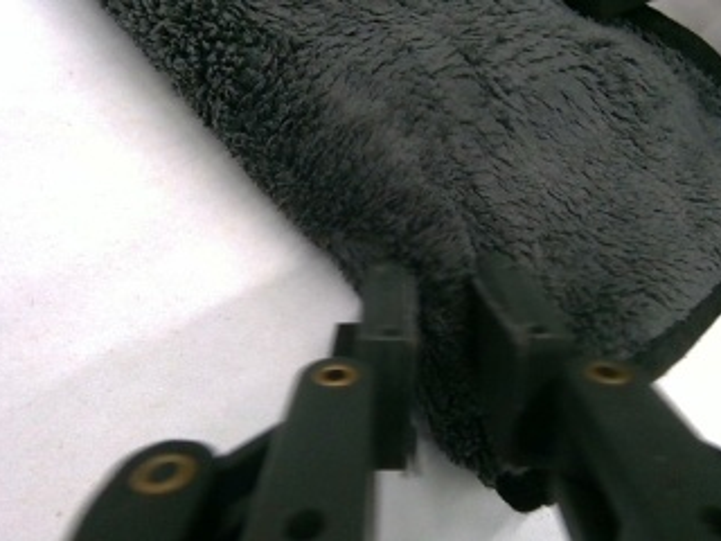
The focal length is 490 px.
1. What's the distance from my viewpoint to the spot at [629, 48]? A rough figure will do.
161 mm.
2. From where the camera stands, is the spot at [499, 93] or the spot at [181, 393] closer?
the spot at [181, 393]
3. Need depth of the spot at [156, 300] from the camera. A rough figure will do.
The depth is 108 mm.
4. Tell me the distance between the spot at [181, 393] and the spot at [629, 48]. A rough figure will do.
About 174 mm apart.
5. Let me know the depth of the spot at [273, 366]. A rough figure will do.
Roughly 108 mm.
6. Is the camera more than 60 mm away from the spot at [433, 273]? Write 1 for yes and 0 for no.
1
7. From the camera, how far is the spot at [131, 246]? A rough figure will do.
That's 111 mm.
